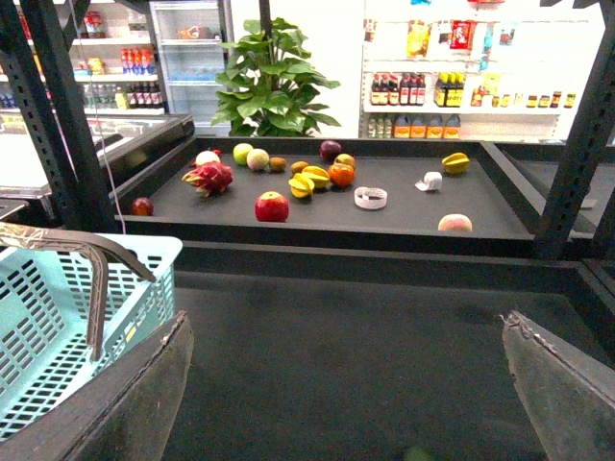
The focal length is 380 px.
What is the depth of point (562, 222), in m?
0.761
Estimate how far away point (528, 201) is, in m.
1.028
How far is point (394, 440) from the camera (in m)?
0.541
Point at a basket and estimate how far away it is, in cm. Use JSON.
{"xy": [54, 345], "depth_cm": 68.6}
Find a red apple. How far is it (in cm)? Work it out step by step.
Pixel: (272, 204)
Edge pixels: (255, 206), (288, 206)
Size in pixels = 288 - 255 = 33 px
Actual size ~ 9.2 cm
Distance from the camera = focal length * actual size / size in pixels = 380 * 9.2 / 33 = 105.9 cm
